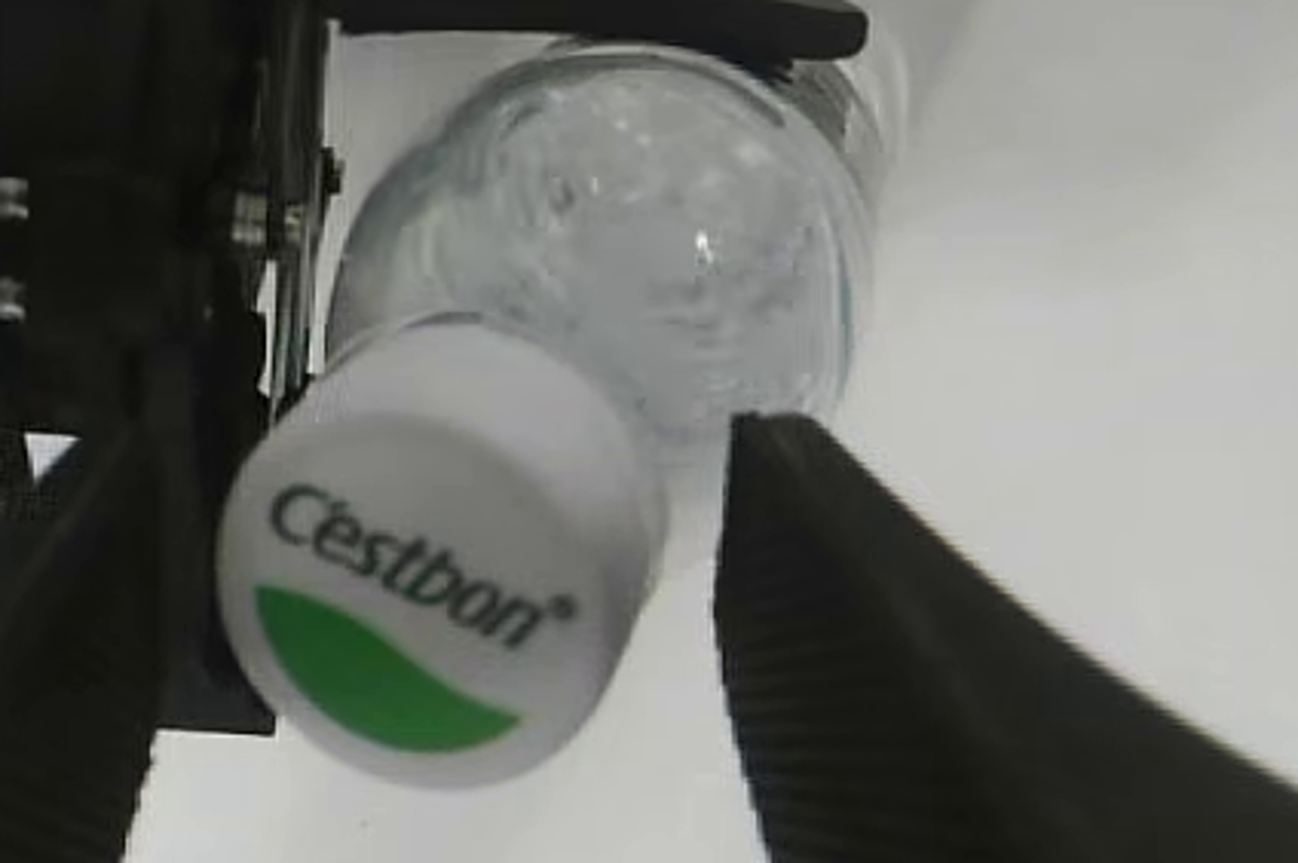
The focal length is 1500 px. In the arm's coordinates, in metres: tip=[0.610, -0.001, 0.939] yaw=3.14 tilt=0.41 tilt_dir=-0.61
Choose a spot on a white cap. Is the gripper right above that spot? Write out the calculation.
White cap: pixel (439, 543)
Where the gripper would land: (443, 536)
Error right in the picture: about 0.001 m
Error up in the picture: about 0.002 m
Picture right, in the arm's axes = (cos(yaw), sin(yaw)) = (cos(3.14), sin(3.14)) = (-1.000, 0.002)
Picture up, in the arm's axes = (-sin(yaw), cos(yaw)) = (-0.002, -1.000)
Move = error right * picture right + error up * picture up = 0.001 * (-1.000, 0.002) + 0.002 * (-0.002, -1.000) = (-0.001, -0.002) m
Target = tip + move = (0.610, -0.001) + (-0.001, -0.002) = (0.609, -0.003) m
Length of the move = sqrt((-0.001)^2 + (-0.002)^2) = 0.002 m
Lined up (within 0.02 m)? 0.002 < 0.02, so yes
